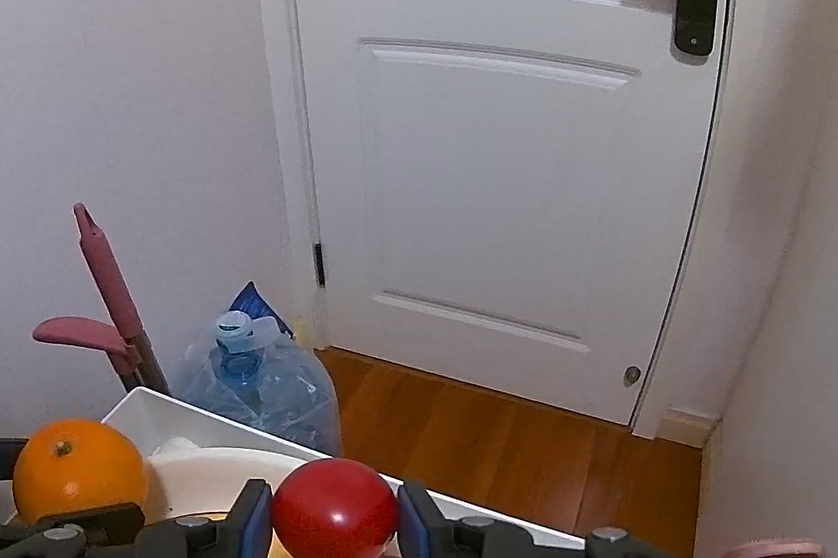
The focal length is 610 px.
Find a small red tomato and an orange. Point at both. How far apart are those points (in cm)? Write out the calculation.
Small red tomato: at (332, 509), depth: about 12.9 cm
Orange: at (76, 466), depth: about 21.5 cm
Gap in the image plane: about 9.8 cm
Depth gap = 21.5 - 12.9 = 8.6 cm
Distance = sqrt(gap in the image plane^2 + depth gap^2) = sqrt(9.8^2 + 8.6^2) = 13.0 cm
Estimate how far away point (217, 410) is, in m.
0.883
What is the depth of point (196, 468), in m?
0.275
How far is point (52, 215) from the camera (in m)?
0.763
